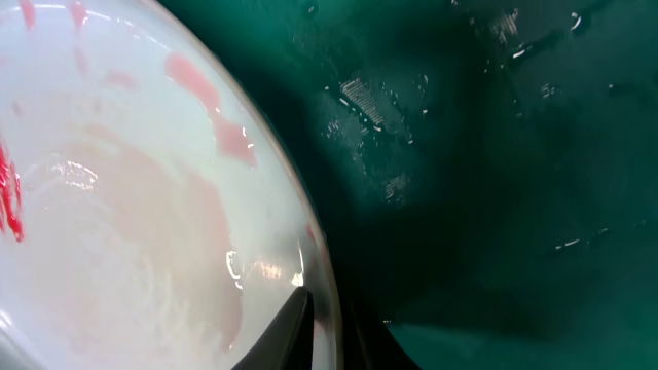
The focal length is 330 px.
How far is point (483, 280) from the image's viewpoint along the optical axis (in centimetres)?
8.5

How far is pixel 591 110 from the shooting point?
69mm

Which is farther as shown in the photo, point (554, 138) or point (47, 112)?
point (47, 112)

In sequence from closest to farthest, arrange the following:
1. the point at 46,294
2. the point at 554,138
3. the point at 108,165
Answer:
the point at 554,138 < the point at 108,165 < the point at 46,294

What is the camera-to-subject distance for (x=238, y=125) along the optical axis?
86 millimetres

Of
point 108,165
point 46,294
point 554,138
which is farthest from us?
point 46,294

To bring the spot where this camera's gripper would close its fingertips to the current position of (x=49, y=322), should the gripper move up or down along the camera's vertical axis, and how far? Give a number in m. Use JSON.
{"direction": "down", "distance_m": 0.022}

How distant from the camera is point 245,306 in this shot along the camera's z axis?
101 millimetres

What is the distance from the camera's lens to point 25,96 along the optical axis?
0.345 ft

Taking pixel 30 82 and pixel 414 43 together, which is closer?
pixel 414 43

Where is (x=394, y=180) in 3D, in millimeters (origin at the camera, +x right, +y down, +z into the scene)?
(17, -1, 84)

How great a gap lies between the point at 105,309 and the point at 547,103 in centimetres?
15.3

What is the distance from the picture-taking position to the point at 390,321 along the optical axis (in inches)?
3.75

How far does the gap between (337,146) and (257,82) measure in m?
0.026

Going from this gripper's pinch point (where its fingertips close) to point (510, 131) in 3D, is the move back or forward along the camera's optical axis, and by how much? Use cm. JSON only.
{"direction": "back", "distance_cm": 2.1}

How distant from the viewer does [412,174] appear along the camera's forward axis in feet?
0.270

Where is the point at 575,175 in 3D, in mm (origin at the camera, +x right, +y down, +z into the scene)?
(55, -2, 73)

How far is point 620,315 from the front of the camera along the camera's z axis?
0.079 meters

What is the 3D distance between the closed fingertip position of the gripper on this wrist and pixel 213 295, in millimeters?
36

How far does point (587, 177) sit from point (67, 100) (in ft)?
0.462

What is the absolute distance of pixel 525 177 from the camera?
0.076 m

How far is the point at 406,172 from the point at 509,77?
3.0 cm

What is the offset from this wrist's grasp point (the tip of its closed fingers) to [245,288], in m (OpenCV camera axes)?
(-0.024, -0.004, 0.004)

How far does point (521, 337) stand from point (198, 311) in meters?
0.095

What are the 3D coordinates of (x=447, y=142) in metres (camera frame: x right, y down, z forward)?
(0.028, -0.010, 0.078)

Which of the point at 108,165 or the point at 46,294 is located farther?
the point at 46,294

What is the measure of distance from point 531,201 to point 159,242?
105 mm
